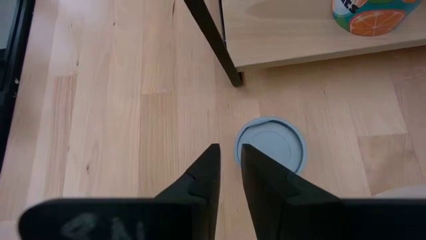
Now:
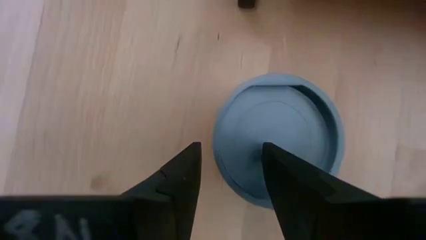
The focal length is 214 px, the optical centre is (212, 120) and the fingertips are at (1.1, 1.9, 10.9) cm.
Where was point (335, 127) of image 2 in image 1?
[300, 140]
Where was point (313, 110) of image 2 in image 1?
[288, 132]
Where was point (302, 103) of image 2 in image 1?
[281, 129]
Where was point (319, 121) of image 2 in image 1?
[292, 137]
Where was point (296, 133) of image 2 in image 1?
[279, 146]
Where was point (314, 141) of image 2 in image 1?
[292, 149]
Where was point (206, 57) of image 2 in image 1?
[224, 117]
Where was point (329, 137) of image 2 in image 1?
[300, 145]
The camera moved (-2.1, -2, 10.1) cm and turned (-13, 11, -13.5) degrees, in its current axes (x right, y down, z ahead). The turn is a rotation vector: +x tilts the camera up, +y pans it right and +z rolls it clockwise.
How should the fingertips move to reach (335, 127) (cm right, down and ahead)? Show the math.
Same point in image 1: (300, 140)
Lens distortion: small
With the camera's turn undone = (300, 140) rotated by (13, -11, 13.5) degrees = (254, 106)
Disparity in x = 254 - 335 = -81 px
Pixels from centre = 254 - 212 = 42 px
Depth = (focal length × move right - pixels from centre × move ahead) / disparity = (214 × (-2.1) - 42 × 10.1) / (-81) = (-449.4 - 424.2) / (-81) = -873.6 / (-81) = 10.8 cm
Right of the camera = (x - centre x) × depth / focal length = (335 - 212) × 10.8 / 214 = 6.2 cm
Down from the camera = (y - centre y) × depth / focal length = (127 - 120) × 10.8 / 214 = 0.4 cm
Offset = (right, down, depth) - fingertips = (6.2, 0.4, 10.8) - (1.1, 1.9, 10.9) = (5.1, -1.5, -0.1) cm
Between the fingers? no
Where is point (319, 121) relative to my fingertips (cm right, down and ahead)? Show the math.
Same point in image 1: (292, 137)
Lens distortion: small
With the camera's turn undone = (292, 137) rotated by (13, -11, 13.5) degrees = (248, 102)
Disparity in x = 248 - 319 = -71 px
Pixels from centre = 248 - 212 = 36 px
Depth = (focal length × move right - pixels from centre × move ahead) / disparity = (214 × (-2.1) - 36 × 10.1) / (-71) = (-449.4 - 363.6) / (-71) = -813 / (-71) = 11.5 cm
Right of the camera = (x - centre x) × depth / focal length = (319 - 212) × 11.5 / 214 = 5.8 cm
Down from the camera = (y - centre y) × depth / focal length = (121 - 120) × 11.5 / 214 = 0.1 cm
Offset = (right, down, depth) - fingertips = (5.8, 0.1, 11.5) - (1.1, 1.9, 10.9) = (4.7, -1.8, 0.6) cm
Between the fingers? maybe
